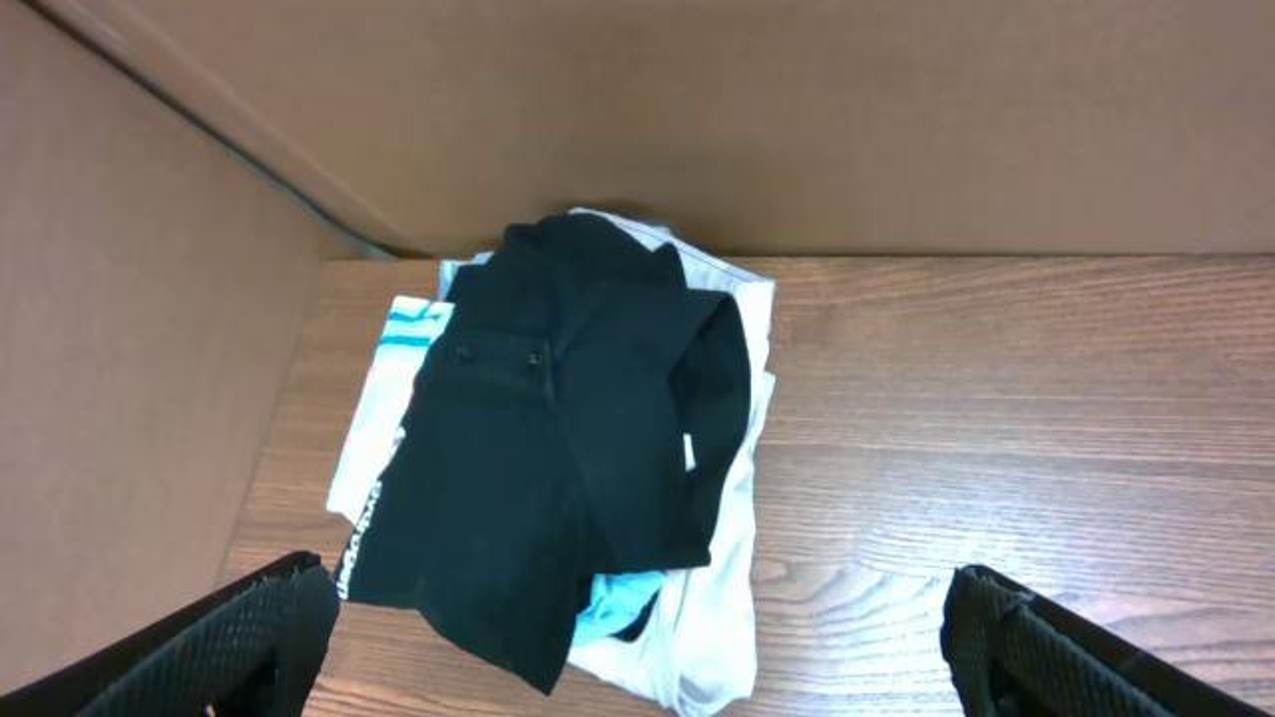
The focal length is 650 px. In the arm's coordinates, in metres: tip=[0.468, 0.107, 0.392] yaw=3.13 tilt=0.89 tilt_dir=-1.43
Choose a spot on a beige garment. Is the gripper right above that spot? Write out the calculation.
Beige garment: at (710, 610)
Going straight down, the gripper lands at: (735, 638)
Offset right in the image ≈ -0.015 m
Offset up in the image ≈ 0.016 m
Image right, in the arm's axes = (cos(yaw), sin(yaw)) = (cos(3.13), sin(3.13)) = (-1.000, 0.012)
Image up, in the arm's axes = (-sin(yaw), cos(yaw)) = (-0.012, -1.000)
Move = offset right * image right + offset up * image up = -0.015 * (-1.000, 0.012) + 0.016 * (-0.012, -1.000) = (0.015, -0.016) m
Goal = tip + move = (0.468, 0.107) + (0.015, -0.016) = (0.483, 0.091) m
Length of the move = sqrt(0.015^2 + (-0.016)^2) = 0.022 m
Lined up (within 0.02 m)? 0.022 >= 0.02, so no
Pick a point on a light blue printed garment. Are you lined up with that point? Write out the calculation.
Light blue printed garment: at (409, 329)
Going straight down, the gripper lands at: (735, 638)
Offset right in the image ≈ -0.208 m
Offset up in the image ≈ 0.193 m
Image right, in the arm's axes = (cos(yaw), sin(yaw)) = (cos(3.13), sin(3.13)) = (-1.000, 0.012)
Image up, in the arm's axes = (-sin(yaw), cos(yaw)) = (-0.012, -1.000)
Move = offset right * image right + offset up * image up = -0.208 * (-1.000, 0.012) + 0.193 * (-0.012, -1.000) = (0.206, -0.195) m
Goal = tip + move = (0.468, 0.107) + (0.206, -0.195) = (0.674, -0.088) m
Length of the move = sqrt(0.206^2 + (-0.195)^2) = 0.284 m
Lined up (within 0.02 m)? 0.284 >= 0.02, so no
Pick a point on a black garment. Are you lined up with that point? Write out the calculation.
Black garment: at (558, 459)
Going straight down, the gripper lands at: (735, 638)
Offset right in the image ≈ -0.080 m
Offset up in the image ≈ 0.082 m
Image right, in the arm's axes = (cos(yaw), sin(yaw)) = (cos(3.13), sin(3.13)) = (-1.000, 0.012)
Image up, in the arm's axes = (-sin(yaw), cos(yaw)) = (-0.012, -1.000)
Move = offset right * image right + offset up * image up = -0.080 * (-1.000, 0.012) + 0.082 * (-0.012, -1.000) = (0.079, -0.083) m
Goal = tip + move = (0.468, 0.107) + (0.079, -0.083) = (0.547, 0.024) m
Length of the move = sqrt(0.079^2 + (-0.083)^2) = 0.115 m
Lined up (within 0.02 m)? 0.115 >= 0.02, so no
